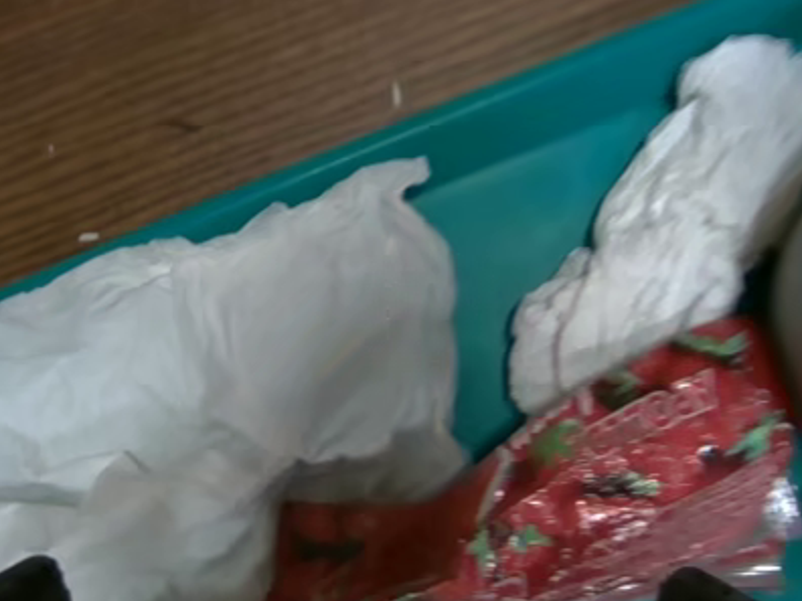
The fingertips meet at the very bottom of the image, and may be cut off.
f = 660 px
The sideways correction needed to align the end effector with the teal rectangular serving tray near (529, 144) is four centimetres right.
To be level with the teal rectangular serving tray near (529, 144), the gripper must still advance eleven centimetres.
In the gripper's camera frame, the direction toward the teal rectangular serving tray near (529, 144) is up.
